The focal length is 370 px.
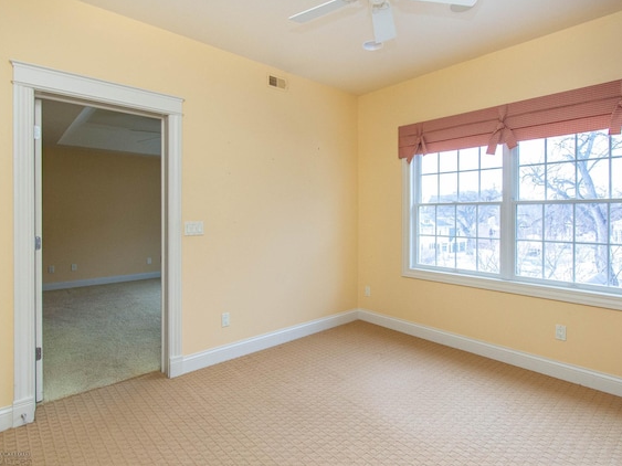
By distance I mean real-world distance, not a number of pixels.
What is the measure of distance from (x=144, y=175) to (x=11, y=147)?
5.73m

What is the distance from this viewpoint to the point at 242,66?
343cm

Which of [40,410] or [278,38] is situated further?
[278,38]

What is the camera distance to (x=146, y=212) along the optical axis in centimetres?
786

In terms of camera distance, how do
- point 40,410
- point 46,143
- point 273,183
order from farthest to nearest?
point 46,143, point 273,183, point 40,410

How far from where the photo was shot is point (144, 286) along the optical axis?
6.96m

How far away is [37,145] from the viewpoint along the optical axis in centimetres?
249

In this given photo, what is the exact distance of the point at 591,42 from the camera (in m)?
2.73

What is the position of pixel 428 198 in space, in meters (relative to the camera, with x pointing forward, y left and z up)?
(3.96, -1.26, 0.38)

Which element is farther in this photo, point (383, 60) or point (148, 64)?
point (383, 60)

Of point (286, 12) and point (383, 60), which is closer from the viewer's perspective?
point (286, 12)

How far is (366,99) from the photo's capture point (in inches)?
176

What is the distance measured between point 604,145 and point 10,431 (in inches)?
178

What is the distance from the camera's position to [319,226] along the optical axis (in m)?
4.20

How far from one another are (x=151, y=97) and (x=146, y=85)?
94 mm

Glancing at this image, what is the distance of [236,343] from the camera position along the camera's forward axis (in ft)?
11.4

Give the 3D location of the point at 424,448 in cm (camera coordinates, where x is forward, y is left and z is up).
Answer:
(209, -65, -123)

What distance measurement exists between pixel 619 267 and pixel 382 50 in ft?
8.43

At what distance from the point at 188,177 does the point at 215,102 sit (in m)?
0.73

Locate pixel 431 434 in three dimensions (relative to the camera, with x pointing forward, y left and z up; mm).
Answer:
(2230, -734, -1229)

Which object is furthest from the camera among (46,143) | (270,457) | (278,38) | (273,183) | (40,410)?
(46,143)

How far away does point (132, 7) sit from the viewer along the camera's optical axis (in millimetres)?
2610

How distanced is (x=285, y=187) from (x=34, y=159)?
2067 mm
